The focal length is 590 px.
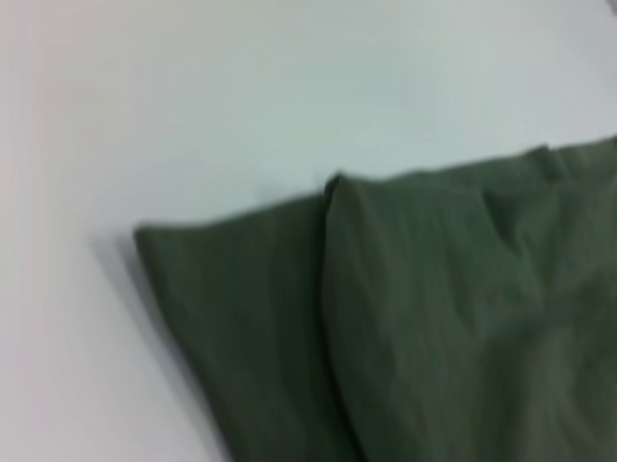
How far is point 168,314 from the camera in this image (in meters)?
0.230

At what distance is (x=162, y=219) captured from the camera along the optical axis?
25.6 cm

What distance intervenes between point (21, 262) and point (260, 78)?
0.183 m

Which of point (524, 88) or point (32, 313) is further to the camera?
point (524, 88)

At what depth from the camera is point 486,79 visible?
0.512 metres

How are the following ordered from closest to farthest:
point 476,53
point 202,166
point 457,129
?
point 202,166
point 457,129
point 476,53

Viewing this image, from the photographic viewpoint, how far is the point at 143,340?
22.2 centimetres

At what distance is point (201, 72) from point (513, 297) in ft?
0.695

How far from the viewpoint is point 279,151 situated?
1.045ft

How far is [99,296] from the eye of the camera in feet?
0.731

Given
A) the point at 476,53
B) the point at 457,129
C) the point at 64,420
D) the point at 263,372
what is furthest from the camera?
the point at 476,53

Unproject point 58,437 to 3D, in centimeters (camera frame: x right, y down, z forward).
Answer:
(-7.8, 6.5, 19.0)

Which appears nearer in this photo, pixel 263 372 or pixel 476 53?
pixel 263 372

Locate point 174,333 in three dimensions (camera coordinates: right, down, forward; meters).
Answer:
(-0.049, 0.038, 0.228)

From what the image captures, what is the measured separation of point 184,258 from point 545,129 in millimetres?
390

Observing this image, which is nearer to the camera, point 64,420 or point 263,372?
point 64,420

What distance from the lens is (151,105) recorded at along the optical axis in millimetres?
289

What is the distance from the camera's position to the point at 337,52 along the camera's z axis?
40.8cm

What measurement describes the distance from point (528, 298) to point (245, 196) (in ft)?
0.564

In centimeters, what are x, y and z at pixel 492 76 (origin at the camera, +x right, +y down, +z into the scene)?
(16.7, -14.1, 52.2)

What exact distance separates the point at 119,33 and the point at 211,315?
0.531ft

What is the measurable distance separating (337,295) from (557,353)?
0.476 feet

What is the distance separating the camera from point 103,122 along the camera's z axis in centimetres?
26.8
